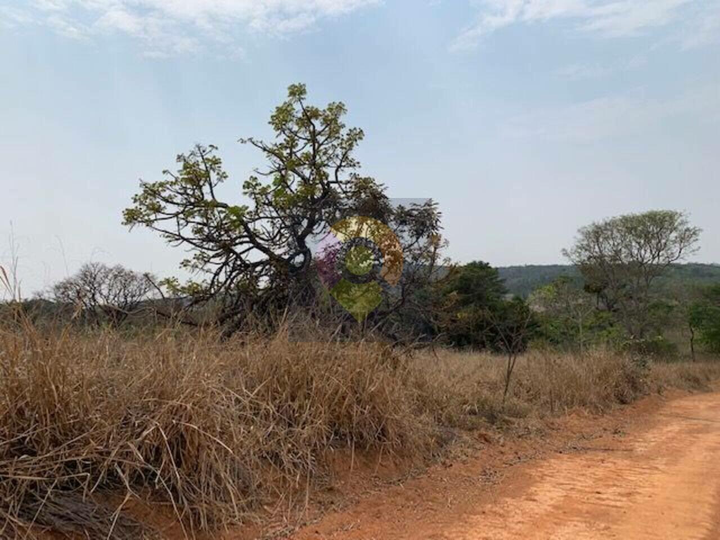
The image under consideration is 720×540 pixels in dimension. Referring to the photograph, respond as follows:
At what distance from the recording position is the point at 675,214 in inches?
1261

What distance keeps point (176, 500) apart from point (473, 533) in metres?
2.21

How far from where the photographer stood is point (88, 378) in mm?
3904

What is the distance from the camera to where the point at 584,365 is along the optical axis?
12.4 metres

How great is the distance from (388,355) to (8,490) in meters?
4.62

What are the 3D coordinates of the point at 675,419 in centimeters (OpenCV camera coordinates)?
(599, 285, 1103)

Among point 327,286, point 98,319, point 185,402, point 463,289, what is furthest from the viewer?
point 463,289

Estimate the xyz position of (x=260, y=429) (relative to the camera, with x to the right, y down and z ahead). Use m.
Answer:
(-0.83, 1.33, 4.86)

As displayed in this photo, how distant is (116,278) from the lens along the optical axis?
20.3ft

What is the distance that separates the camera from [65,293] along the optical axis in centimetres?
491

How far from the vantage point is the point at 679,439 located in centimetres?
877

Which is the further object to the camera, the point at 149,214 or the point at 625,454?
the point at 149,214

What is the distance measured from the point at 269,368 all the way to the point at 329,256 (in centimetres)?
441

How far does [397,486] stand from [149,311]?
2.91 metres

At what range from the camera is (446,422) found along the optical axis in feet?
25.4

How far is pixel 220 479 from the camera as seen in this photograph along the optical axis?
425cm

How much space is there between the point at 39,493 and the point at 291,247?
22.5 feet

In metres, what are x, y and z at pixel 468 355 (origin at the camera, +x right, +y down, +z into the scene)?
(2.98, 2.35, 15.91)

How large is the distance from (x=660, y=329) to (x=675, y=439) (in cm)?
2584

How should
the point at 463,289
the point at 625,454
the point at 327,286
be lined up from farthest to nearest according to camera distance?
the point at 463,289 > the point at 327,286 > the point at 625,454

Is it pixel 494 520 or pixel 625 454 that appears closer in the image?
pixel 494 520

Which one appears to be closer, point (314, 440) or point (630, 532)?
point (630, 532)

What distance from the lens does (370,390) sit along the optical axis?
5934mm
